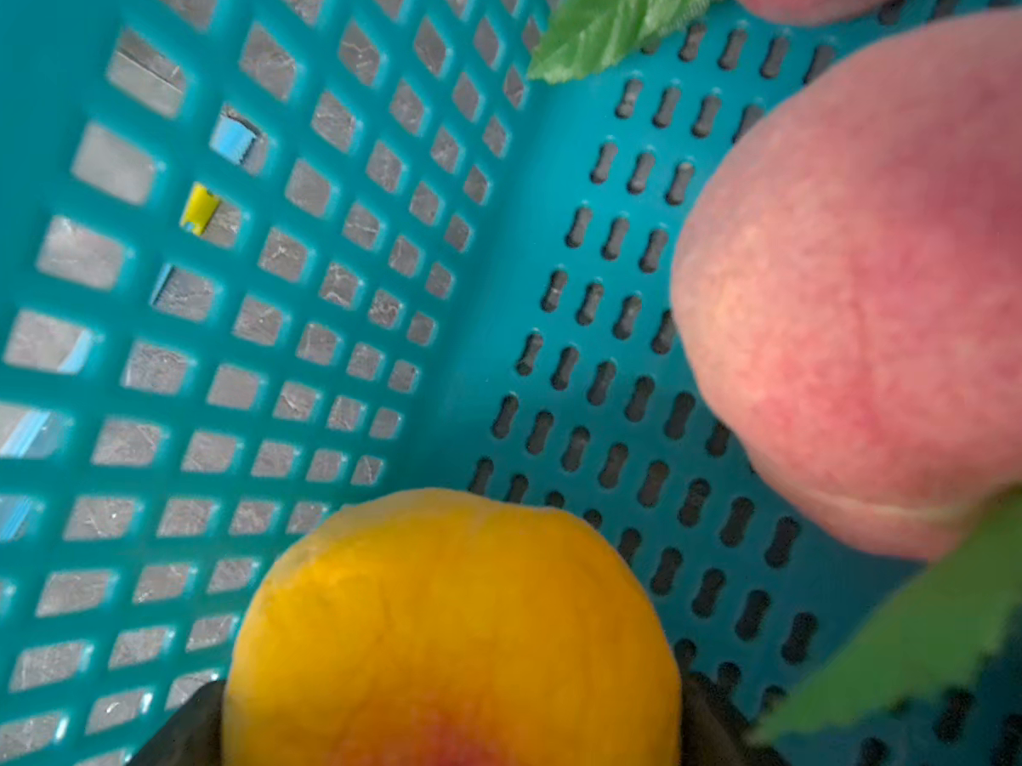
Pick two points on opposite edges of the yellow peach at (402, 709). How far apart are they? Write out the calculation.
Physical span ≈ 6.6 cm
Opposite edges: (224, 709), (680, 709)
Span in pixels = 680 - 224 = 456 px
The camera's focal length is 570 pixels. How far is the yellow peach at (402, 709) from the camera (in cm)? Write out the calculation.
Distance = focal length · physical span / span in pixels = 570 · 6.6 / 456 = 8.2 cm
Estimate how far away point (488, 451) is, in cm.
13.7
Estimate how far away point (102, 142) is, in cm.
6.9
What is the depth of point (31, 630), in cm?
7.9
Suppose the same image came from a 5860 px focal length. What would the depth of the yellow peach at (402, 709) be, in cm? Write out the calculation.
Distance = focal length · physical span / span in pixels = 5860 · 6.6 / 456 = 84.8 cm
